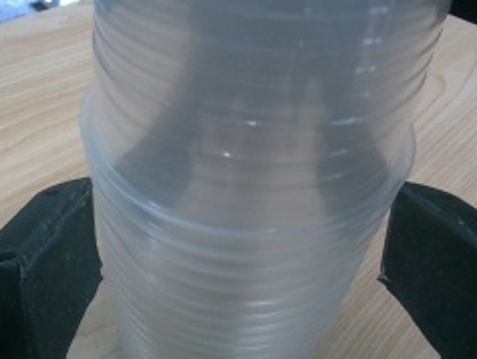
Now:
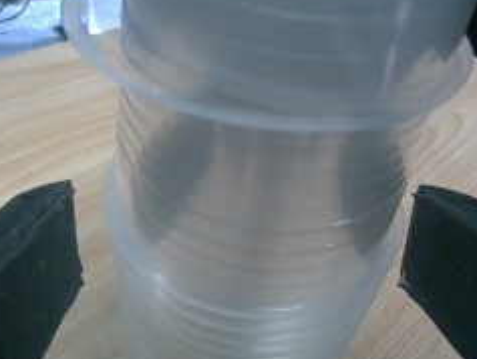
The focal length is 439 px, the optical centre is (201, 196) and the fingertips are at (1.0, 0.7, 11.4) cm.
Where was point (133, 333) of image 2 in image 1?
[122, 299]
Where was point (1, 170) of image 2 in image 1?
out of view
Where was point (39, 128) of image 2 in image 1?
[14, 101]
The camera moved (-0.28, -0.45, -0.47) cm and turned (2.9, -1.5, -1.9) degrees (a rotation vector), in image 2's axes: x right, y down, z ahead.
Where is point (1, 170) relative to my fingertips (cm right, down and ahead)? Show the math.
Match in image 1: out of view, so can't triangulate
Estimated depth ≈ 24.3 cm
Right of the camera = (x - centre x) × depth / focal length = (1 - 201) × 24.3 / 439 = -11.1 cm
Down from the camera = (y - centre y) × depth / focal length = (170 - 196) × 24.3 / 439 = -1.4 cm
From the fingertips = (right, down, depth) - fingertips = (-11.1, -1.4, 24.3) - (1.0, 0.7, 11.4) = (-12.1, -2.1, 12.9) cm
Would closing now pinch that exact spot? no
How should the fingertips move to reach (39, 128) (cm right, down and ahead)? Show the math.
Match in image 1: (14, 101)
Lens distortion: small
Without the rotation = (14, 101) rotated by (-2.9, 1.5, 1.9) degrees = (32, 119)
Shift in y = 119 - 128 = -9 px, too small to triangulate
Estimated depth ≈ 27.3 cm
Right of the camera = (x - centre x) × depth / focal length = (39 - 201) × 27.3 / 439 = -10.1 cm
Down from the camera = (y - centre y) × depth / focal length = (128 - 196) × 27.3 / 439 = -4.2 cm
From the fingertips = (right, down, depth) - fingertips = (-10.1, -4.2, 27.3) - (1.0, 0.7, 11.4) = (-11.1, -4.9, 15.9) cm
Would closing now pinch that exact spot? no
